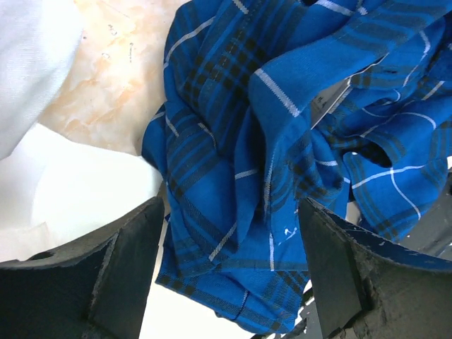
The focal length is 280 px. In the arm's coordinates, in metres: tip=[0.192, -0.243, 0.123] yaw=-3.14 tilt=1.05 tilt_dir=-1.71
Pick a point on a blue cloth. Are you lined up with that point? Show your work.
Blue cloth: at (236, 151)
Spot straight below the gripper: (216, 207)
Gap right in the image ≈ 0.009 m
Gap up in the image ≈ 0.036 m
Image right, in the arm's axes = (cos(yaw), sin(yaw)) = (cos(-3.14), sin(-3.14)) = (-1.000, -0.002)
Image up, in the arm's axes = (-sin(yaw), cos(yaw)) = (0.002, -1.000)
Move = gap right · image right + gap up · image up = 0.009 · (-1.000, -0.002) + 0.036 · (0.002, -1.000) = (-0.009, -0.036) m
New position = tip + move = (0.192, -0.243) + (-0.009, -0.036) = (0.183, -0.279) m
Distance to move = √((-0.009)² + (-0.036)²) = 0.037 m
Lined up (within 0.02 m)? 0.037 ≥ 0.02, so no
